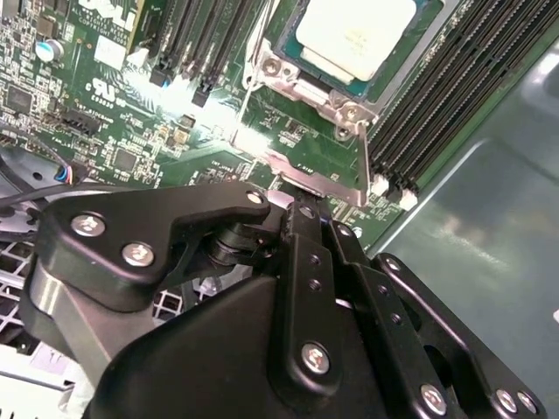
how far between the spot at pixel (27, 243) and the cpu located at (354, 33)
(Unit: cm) Roughly 23.4 centimetres in a straight line.
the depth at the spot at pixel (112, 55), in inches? I'd say 6.6 inches.
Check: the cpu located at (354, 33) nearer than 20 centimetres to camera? yes
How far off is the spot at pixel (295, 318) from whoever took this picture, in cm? Estimated at 7.2 centimetres.
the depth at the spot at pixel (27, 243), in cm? About 22.4 centimetres from the camera.
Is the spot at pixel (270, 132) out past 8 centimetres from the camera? yes
